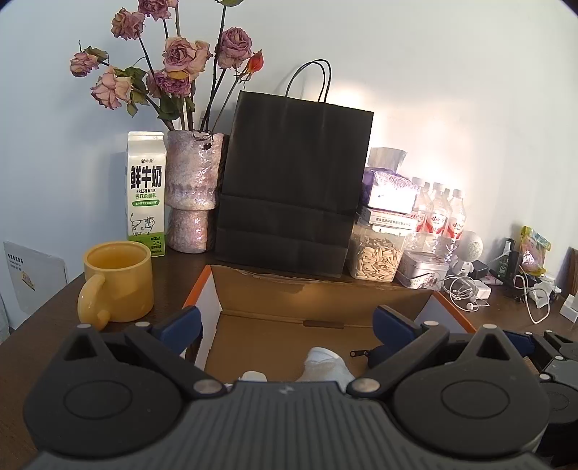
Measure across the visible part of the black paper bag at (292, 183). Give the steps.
True size: about 25.0 cm
Edges: (224, 172), (359, 195)
Size in the image = sqrt((359 - 224)^2 + (195 - 172)^2) = 137 px
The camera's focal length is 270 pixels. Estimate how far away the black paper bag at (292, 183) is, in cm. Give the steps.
Distance = focal length * true size / size in the image = 270 * 25.0 / 137 = 49.3 cm
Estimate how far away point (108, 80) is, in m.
0.298
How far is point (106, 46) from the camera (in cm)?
45.3
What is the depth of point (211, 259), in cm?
51.7
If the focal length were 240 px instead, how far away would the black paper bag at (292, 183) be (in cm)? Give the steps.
Distance = focal length * true size / size in the image = 240 * 25.0 / 137 = 43.8 cm
